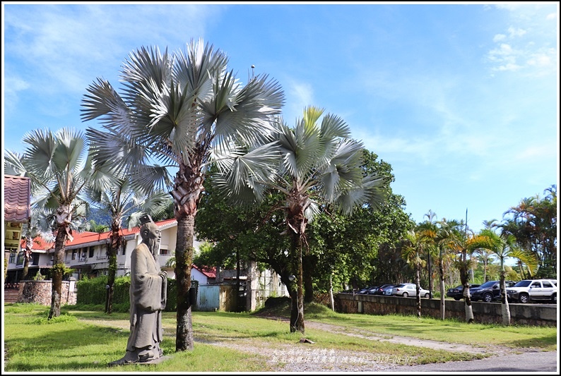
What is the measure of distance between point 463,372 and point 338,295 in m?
25.3

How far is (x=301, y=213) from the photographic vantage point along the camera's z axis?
1427 cm

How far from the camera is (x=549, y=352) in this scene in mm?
11695

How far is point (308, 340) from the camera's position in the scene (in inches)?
496

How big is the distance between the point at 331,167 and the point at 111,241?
1166 centimetres

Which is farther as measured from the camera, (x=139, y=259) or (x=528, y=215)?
(x=528, y=215)

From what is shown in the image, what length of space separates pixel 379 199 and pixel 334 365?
7.47 meters

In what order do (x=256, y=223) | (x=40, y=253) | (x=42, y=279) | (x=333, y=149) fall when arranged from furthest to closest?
(x=40, y=253) → (x=42, y=279) → (x=256, y=223) → (x=333, y=149)

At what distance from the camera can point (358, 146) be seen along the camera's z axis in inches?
586

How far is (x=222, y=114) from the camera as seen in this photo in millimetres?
11086

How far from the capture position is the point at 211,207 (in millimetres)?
24125

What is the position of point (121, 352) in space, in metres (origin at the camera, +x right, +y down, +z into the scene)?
(-3.52, 3.65, 9.98)

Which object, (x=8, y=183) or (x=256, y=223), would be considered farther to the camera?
(x=256, y=223)

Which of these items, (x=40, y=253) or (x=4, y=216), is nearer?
(x=4, y=216)

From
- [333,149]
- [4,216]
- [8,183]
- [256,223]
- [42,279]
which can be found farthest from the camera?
[42,279]

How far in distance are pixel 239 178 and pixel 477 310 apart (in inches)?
651

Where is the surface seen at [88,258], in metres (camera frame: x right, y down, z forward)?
(-17.88, 6.59, 41.94)

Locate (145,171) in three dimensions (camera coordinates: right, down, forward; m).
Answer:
(-3.71, -0.45, 12.39)

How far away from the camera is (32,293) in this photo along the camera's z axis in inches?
1125

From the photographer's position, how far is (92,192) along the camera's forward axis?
2061cm

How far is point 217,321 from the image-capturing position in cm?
1938

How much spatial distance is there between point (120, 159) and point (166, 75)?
240 cm

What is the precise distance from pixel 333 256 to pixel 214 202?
706 centimetres
